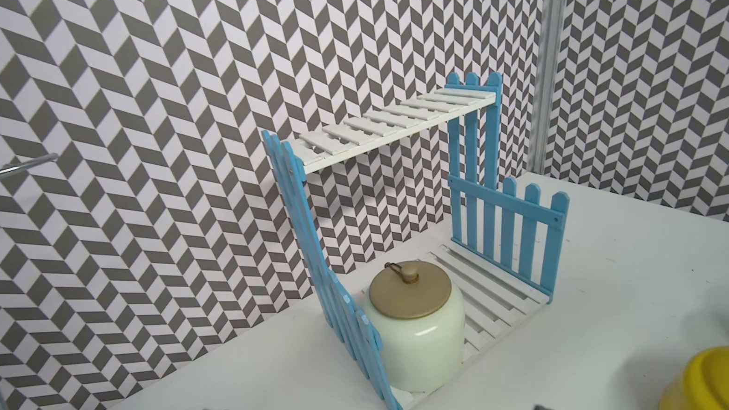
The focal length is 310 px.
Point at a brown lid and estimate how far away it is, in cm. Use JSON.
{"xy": [410, 289], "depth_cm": 37.2}
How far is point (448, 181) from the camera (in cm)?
55.6
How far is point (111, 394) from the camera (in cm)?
47.3
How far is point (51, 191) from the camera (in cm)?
36.2
